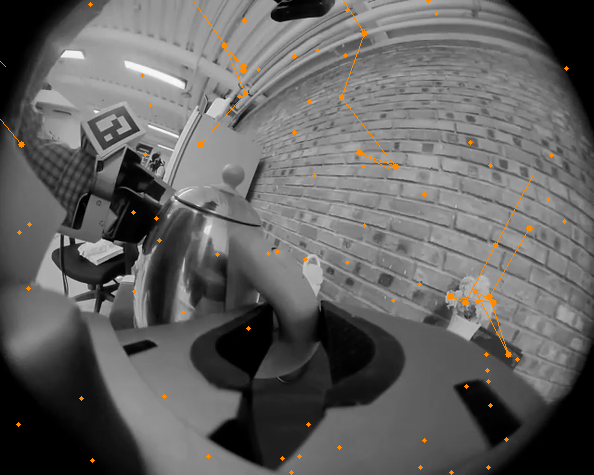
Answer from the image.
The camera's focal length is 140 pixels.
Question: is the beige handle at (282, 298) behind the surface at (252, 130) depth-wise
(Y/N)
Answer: N

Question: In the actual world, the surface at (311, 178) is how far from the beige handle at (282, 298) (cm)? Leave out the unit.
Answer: 65.7

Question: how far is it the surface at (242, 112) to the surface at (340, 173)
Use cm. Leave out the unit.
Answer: 256.7

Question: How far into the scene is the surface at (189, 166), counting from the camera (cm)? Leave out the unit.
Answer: 64.9

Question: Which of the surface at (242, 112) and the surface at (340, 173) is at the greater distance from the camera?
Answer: surface at (242, 112)

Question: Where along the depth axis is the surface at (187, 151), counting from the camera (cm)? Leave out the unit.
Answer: 60.7

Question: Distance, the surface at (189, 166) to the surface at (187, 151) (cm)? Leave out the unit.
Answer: 8.9

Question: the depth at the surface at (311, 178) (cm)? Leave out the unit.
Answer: 65.1

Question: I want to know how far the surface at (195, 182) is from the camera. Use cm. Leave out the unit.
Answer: 70.3

